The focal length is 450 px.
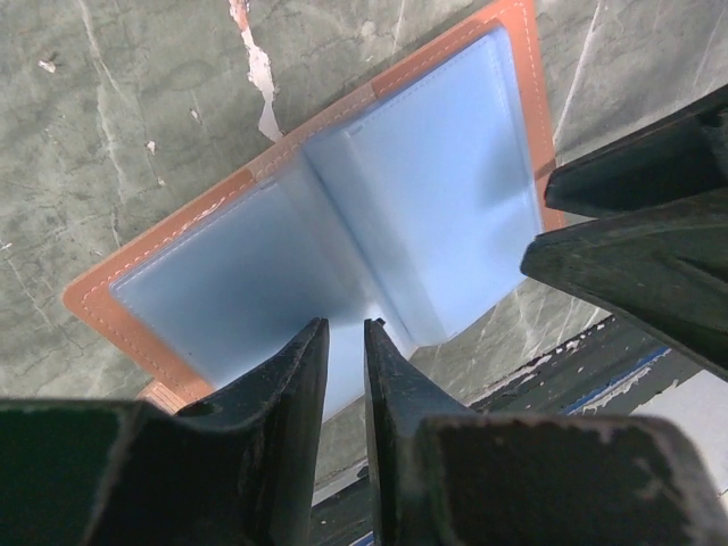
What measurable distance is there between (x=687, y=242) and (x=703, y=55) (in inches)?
5.51

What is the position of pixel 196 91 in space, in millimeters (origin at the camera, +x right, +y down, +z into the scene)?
(-42, -46, 110)

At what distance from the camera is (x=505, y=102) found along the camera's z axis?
0.141 m

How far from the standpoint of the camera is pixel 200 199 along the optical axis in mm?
122

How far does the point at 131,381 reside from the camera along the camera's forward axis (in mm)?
138

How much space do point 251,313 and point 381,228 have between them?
4.8 cm

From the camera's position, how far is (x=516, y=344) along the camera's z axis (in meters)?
0.226

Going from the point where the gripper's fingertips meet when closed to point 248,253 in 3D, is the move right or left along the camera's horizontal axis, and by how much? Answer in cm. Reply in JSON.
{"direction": "left", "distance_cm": 3.4}

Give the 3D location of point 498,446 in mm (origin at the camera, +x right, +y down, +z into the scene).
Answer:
(10, 12, 32)

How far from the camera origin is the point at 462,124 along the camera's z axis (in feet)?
0.451

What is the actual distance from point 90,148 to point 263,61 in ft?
0.155

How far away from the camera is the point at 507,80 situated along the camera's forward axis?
138 mm

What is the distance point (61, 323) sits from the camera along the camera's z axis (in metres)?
0.120

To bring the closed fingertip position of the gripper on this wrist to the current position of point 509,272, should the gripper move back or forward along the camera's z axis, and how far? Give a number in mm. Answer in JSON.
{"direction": "forward", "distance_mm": 30}

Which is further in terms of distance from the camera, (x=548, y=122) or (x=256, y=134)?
(x=548, y=122)

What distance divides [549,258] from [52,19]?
0.134 m

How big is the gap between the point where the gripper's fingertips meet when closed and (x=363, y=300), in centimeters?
1.2

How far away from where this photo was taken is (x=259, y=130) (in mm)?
121

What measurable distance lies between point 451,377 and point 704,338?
0.112 metres

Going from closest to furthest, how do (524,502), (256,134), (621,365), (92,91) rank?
(524,502) < (92,91) < (256,134) < (621,365)

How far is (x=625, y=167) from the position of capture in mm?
140

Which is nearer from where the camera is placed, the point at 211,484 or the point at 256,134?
the point at 211,484

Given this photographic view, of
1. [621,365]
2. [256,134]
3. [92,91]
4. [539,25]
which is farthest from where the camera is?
[621,365]

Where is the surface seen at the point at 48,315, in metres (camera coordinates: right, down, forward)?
(-0.084, 0.011, 0.118)

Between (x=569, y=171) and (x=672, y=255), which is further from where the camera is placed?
(x=569, y=171)

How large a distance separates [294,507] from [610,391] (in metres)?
0.283

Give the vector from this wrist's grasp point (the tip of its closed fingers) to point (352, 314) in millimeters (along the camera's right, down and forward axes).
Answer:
(-5, -5, 6)
